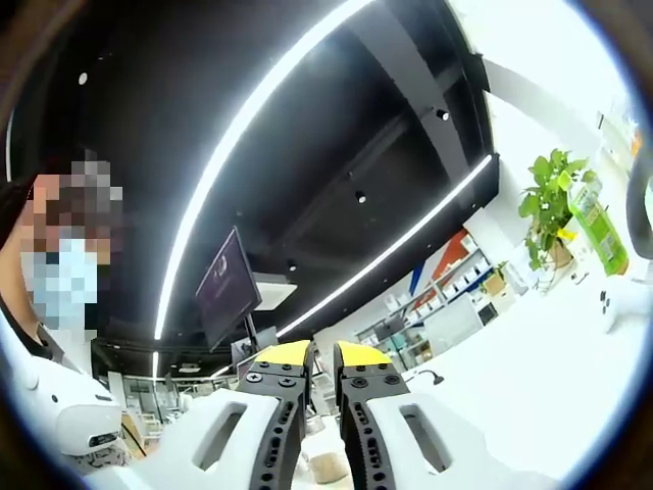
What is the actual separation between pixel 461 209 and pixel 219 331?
201.71 inches

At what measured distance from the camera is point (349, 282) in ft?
13.95

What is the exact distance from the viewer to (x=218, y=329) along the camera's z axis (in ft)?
2.90

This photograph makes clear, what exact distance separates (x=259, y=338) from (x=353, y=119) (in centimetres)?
256.5

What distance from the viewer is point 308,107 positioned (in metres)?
1.86

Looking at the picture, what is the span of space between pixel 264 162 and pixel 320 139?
670 millimetres

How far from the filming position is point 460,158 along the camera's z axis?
282.5 centimetres

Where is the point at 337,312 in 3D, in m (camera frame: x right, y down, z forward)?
(0.351, 1.895, 5.701)

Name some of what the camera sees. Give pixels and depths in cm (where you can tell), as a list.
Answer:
- plant (550, 199)
- hanging monitor (228, 291): 84.7 cm

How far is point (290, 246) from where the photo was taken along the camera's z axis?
3272 millimetres

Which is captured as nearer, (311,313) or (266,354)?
(266,354)

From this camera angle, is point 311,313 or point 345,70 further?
point 311,313

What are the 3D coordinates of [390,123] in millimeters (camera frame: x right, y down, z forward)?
(805, -1479, 2249)

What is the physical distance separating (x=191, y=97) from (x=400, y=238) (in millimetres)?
3834

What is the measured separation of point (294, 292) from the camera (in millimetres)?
4278

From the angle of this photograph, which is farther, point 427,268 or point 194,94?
point 427,268

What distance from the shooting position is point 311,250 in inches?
138.71

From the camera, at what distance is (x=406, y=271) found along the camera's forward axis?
5.38 metres
